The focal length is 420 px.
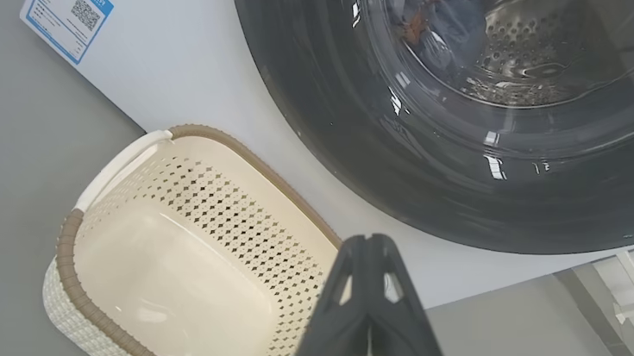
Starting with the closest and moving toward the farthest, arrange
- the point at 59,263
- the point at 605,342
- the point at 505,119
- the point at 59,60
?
1. the point at 59,263
2. the point at 505,119
3. the point at 59,60
4. the point at 605,342

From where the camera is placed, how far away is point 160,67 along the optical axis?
44.2 cm

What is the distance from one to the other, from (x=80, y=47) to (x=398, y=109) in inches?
13.20

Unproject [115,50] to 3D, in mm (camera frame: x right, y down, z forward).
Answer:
(-200, -128, 448)

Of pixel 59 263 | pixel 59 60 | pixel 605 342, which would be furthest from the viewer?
pixel 605 342

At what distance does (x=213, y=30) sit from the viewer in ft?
1.292

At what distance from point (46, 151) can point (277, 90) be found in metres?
0.250

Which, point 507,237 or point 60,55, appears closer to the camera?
point 507,237

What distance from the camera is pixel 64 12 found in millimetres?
440

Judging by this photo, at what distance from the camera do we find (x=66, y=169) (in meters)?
0.459

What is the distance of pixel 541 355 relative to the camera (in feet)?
3.286

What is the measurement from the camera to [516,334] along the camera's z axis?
956mm

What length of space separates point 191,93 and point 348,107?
18.1 centimetres

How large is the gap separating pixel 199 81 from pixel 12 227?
0.209 meters

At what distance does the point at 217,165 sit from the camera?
0.463 metres

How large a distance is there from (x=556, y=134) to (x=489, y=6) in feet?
0.518

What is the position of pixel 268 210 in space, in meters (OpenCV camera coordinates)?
(-0.052, 0.038, 0.489)

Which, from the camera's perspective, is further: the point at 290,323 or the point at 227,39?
the point at 290,323

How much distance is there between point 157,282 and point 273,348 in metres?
0.153

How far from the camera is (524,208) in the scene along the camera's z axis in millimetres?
360

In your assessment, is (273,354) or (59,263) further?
(273,354)

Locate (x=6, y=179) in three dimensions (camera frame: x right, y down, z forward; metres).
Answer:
(-0.280, 0.002, 0.418)

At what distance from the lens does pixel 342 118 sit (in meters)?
0.366
